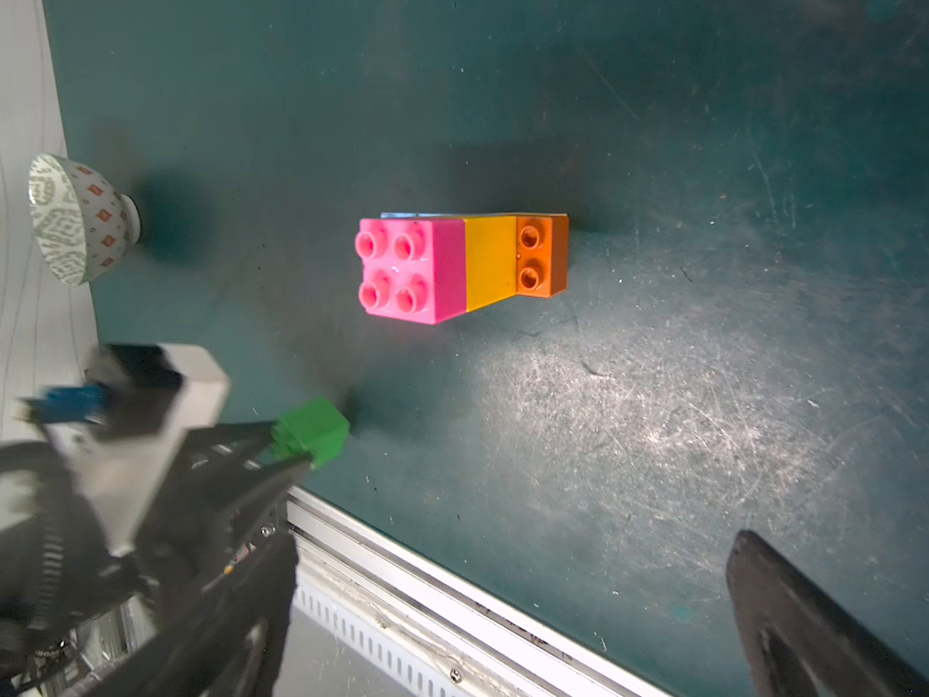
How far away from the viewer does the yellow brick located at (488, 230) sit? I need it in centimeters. 17.1
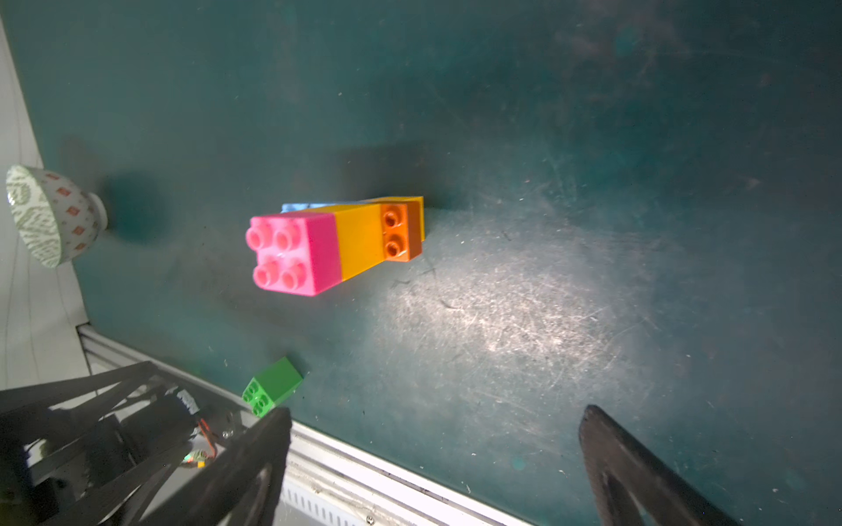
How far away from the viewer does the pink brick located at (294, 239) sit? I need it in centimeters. 12.4
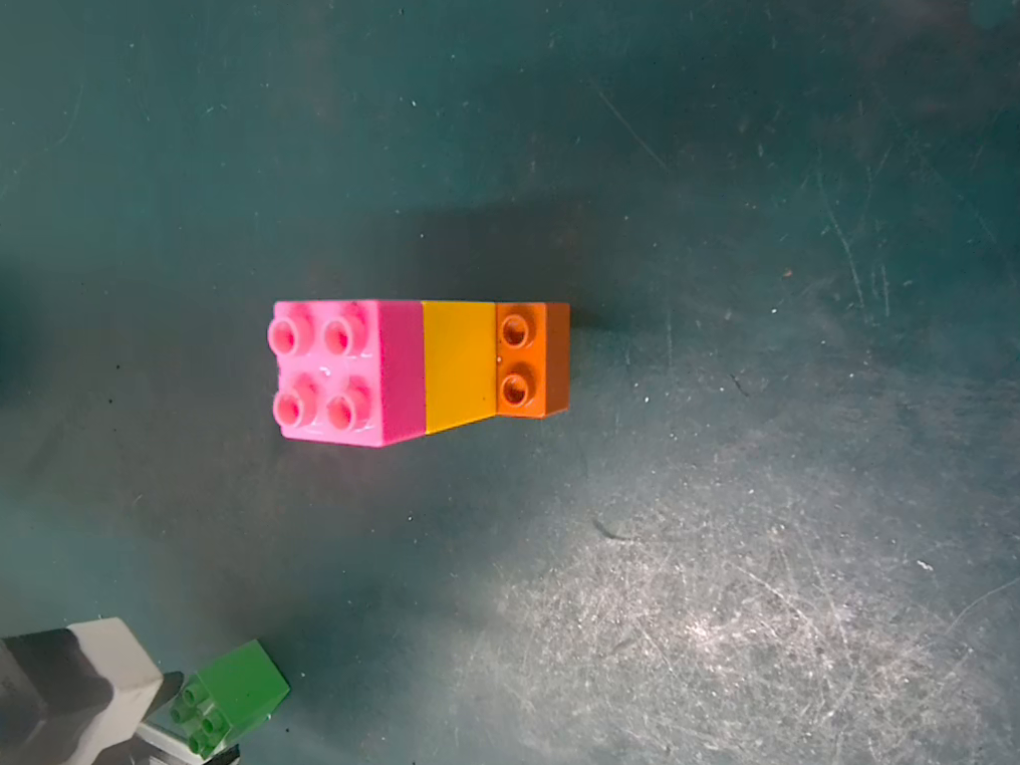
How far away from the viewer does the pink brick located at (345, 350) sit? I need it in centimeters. 15.5
